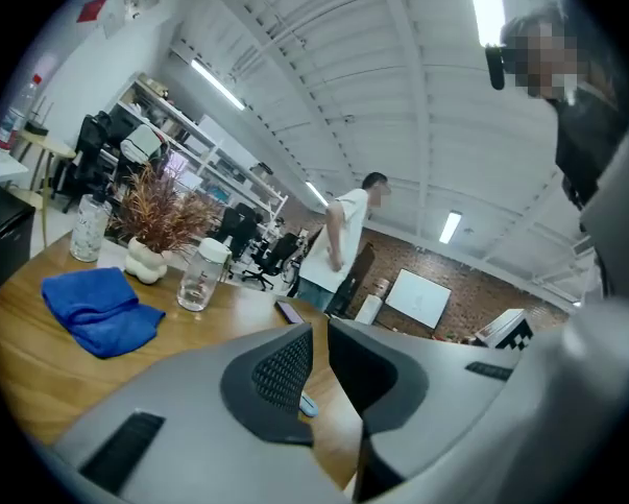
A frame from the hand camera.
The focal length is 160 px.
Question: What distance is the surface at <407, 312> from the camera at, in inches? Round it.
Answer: 119 in, roughly.

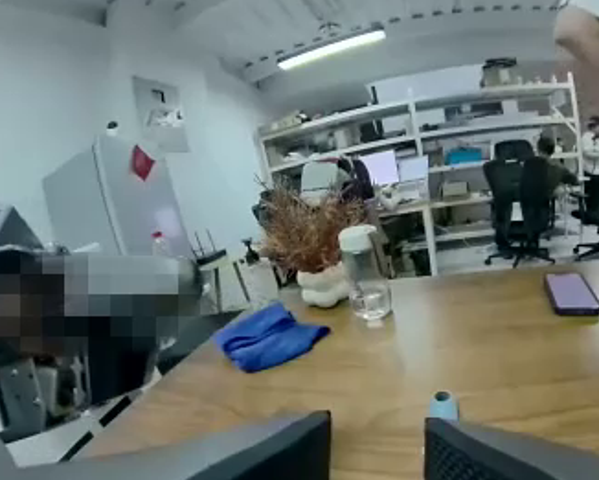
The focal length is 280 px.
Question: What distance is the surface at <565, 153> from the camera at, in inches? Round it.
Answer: 86 in, roughly.

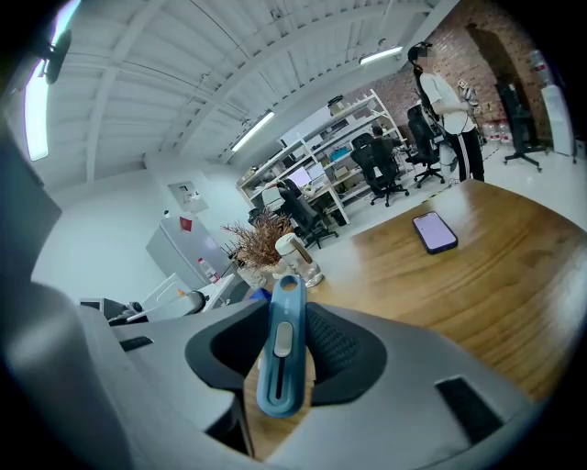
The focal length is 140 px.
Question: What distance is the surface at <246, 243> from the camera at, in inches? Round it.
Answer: 17 in, roughly.

